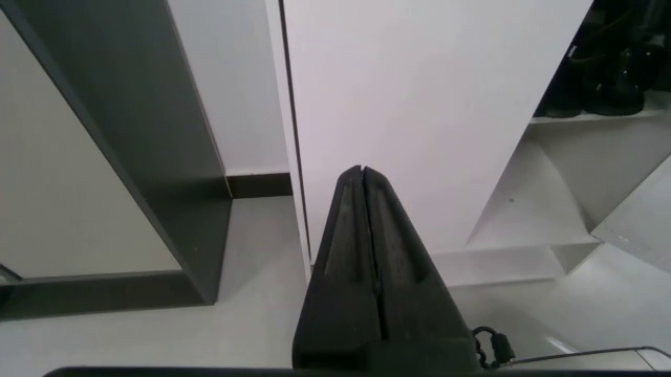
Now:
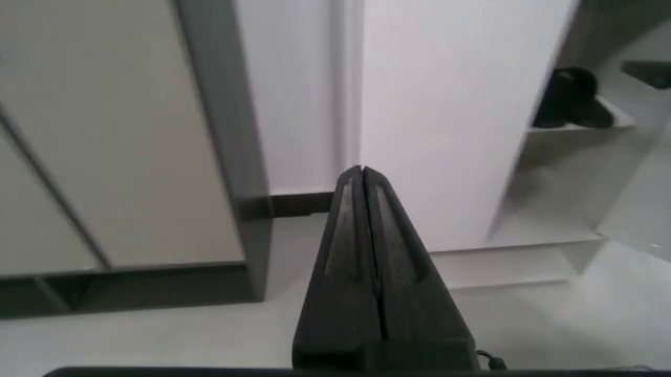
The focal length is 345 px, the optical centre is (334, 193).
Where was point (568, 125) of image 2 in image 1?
[582, 114]
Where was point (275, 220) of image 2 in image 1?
[234, 202]
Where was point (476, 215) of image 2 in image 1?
[456, 221]
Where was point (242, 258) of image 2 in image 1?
[181, 266]
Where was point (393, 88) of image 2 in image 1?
[345, 79]
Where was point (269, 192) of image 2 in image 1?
[225, 172]
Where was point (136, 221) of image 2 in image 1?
[35, 235]
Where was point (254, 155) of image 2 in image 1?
[193, 138]
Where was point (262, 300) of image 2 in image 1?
[216, 300]
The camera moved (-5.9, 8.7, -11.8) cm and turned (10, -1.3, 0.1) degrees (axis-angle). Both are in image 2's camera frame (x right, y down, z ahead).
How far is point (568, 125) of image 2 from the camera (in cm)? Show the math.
In image 1: (582, 114)
Lens distortion: small
Without the rotation = (582, 114) rotated by (-10, 1.3, -0.1) degrees = (588, 174)
Parallax in y = 174 - 125 = 49 px
Pixels from centre = 174 - 193 = -19 px
Depth = (focal length · move down - pixels from centre · move ahead) / parallax = (345 · 8.7 - (-19) · (-11.8)) / 49 = (3001.5 - 224.2) / 49 = 2777.3 / 49 = 56.7 cm
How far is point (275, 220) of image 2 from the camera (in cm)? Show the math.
In image 1: (234, 202)
Lens distortion: small
Without the rotation = (234, 202) rotated by (-10, 1.3, -0.1) degrees = (241, 263)
Parallax in y = 263 - 220 = 43 px
Pixels from centre = 263 - 193 = 70 px
Depth = (focal length · move down - pixels from centre · move ahead) / parallax = (345 · 8.7 - 70 · (-11.8)) / 43 = (3001.5 - (-826)) / 43 = 3827.5 / 43 = 89.0 cm
